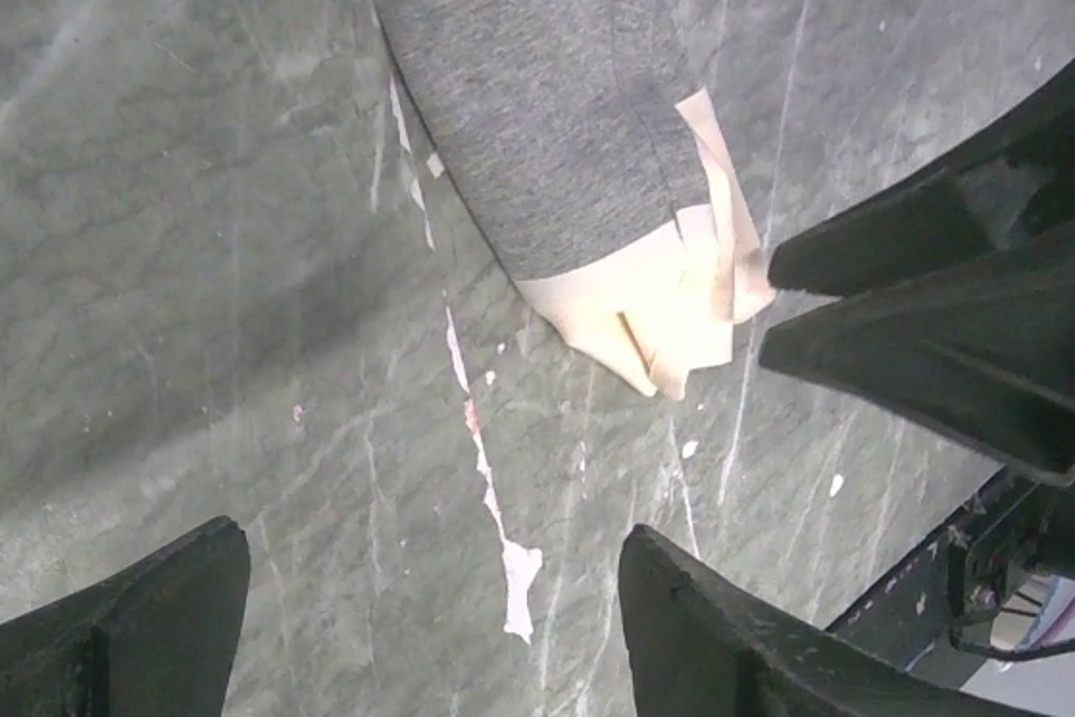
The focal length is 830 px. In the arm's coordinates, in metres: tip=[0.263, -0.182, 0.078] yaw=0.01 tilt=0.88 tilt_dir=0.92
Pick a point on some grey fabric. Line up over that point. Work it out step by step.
Grey fabric: pixel (541, 56)
Spot straight below the gripper: (274, 456)
Error right in the picture ≈ 0.067 m
Error up in the picture ≈ 0.096 m
Picture right, in the arm's axes = (cos(yaw), sin(yaw)) = (cos(0.01), sin(0.01)) = (1.000, 0.010)
Picture up, in the arm's axes = (-sin(yaw), cos(yaw)) = (-0.010, 1.000)
Move = error right * picture right + error up * picture up = 0.067 * (1.000, 0.010) + 0.096 * (-0.010, 1.000) = (0.066, 0.097) m
Target = tip + move = (0.263, -0.182) + (0.066, 0.097) = (0.329, -0.085) m
Distance to move = sqrt(0.066^2 + 0.097^2) = 0.117 m
Lined up before the move (within 0.02 m)? 0.117 >= 0.02, so no
